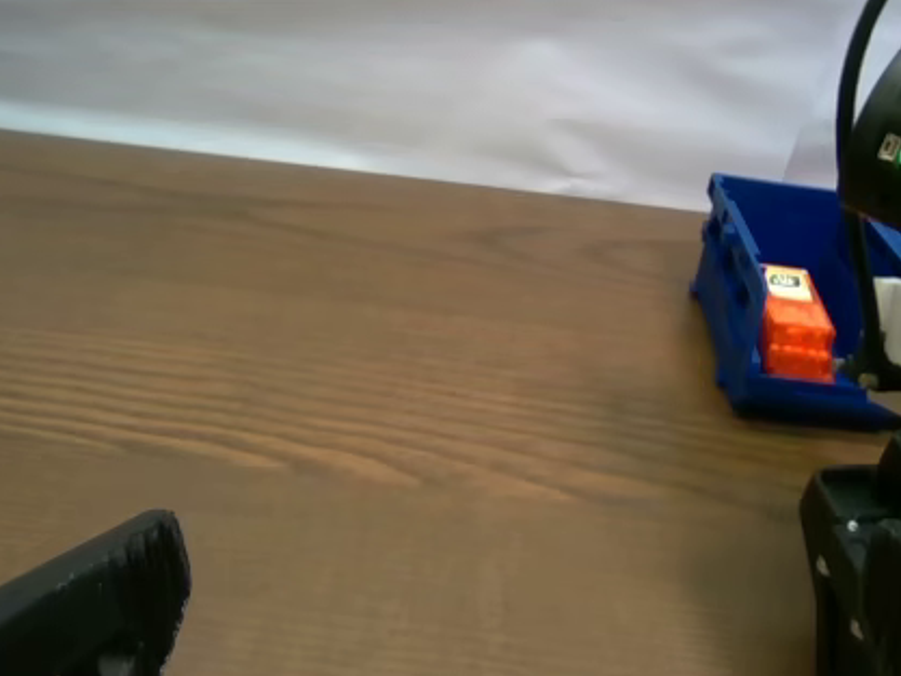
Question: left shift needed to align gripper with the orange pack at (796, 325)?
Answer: no

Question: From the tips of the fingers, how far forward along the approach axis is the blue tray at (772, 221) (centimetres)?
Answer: 39.8

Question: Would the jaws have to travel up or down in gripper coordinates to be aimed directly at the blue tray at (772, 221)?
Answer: down

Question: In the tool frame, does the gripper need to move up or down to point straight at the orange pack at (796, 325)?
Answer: down

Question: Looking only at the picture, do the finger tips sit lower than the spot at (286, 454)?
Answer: yes

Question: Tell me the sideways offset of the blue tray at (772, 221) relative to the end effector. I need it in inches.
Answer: 6.1 right

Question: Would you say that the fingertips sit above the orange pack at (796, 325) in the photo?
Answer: no

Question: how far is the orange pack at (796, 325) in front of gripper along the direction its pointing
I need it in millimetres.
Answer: 286

